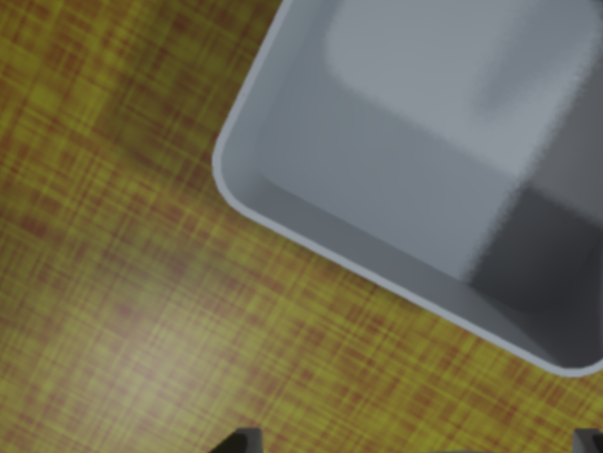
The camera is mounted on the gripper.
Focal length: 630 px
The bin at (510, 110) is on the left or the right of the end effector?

My answer: right.

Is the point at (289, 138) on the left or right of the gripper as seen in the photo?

Pretty sure it's left.

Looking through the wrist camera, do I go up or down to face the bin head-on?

Should be up.

